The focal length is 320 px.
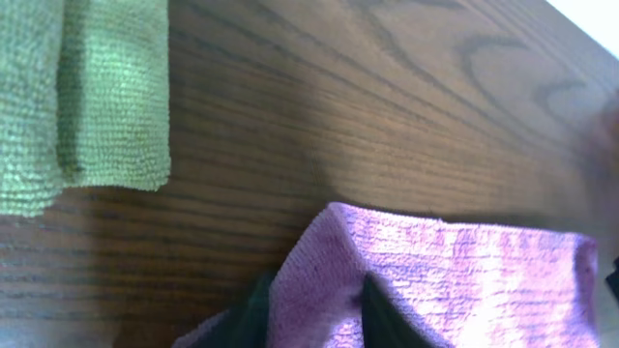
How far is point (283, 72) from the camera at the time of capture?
144mm

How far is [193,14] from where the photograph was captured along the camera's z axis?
0.13 metres

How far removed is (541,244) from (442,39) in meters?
0.16

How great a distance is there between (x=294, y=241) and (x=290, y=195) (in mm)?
20

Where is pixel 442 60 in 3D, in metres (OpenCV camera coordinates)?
(0.086, -0.075, 0.205)

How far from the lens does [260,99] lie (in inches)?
5.41

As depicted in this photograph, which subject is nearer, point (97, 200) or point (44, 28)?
point (44, 28)

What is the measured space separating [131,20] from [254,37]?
0.200 feet

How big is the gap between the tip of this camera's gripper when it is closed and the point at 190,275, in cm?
4.9

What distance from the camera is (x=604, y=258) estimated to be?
0.30 m

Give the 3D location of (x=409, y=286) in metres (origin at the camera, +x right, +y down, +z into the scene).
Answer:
(0.049, 0.056, 0.158)

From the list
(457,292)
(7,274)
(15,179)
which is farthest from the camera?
(457,292)

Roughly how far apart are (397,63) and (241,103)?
0.10m

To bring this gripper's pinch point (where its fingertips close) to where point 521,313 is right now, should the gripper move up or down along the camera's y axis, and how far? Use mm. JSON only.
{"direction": "down", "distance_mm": 57}

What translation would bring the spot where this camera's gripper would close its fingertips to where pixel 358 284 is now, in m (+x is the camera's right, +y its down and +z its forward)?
(0.017, 0.005, 0.016)

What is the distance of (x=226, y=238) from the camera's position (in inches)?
4.88

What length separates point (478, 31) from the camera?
0.23 metres

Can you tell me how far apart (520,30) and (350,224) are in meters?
0.24

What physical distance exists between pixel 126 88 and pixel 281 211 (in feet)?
0.25

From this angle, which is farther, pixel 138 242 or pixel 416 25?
pixel 416 25

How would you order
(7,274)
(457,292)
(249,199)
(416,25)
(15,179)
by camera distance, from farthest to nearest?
(416,25)
(457,292)
(249,199)
(7,274)
(15,179)

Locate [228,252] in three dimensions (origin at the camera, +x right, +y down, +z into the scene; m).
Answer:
(-0.033, 0.031, 0.124)

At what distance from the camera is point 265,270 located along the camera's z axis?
5.14 inches

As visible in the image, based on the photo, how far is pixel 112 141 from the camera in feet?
0.28

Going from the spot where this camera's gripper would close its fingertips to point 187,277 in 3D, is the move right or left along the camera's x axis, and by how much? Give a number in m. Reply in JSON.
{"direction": "left", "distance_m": 0.045}

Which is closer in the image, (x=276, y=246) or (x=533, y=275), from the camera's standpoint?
(x=276, y=246)

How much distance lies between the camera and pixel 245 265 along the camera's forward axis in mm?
127
